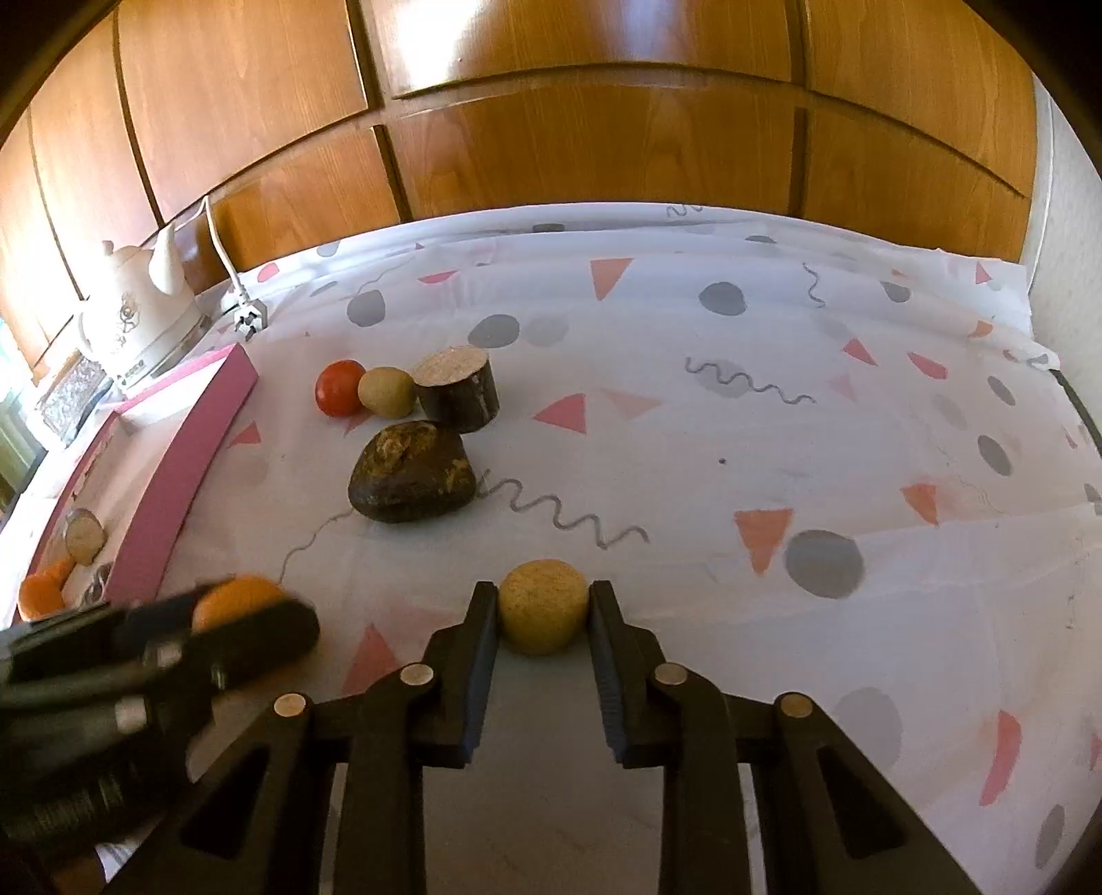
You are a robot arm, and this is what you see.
Question: teleop here, will the tan round fruit fit between the pads at 4.7 centimetres open?
Answer: Yes

Question: How far back from the lens is the patterned cloth? Use cm. Just the number.
Answer: 15.3

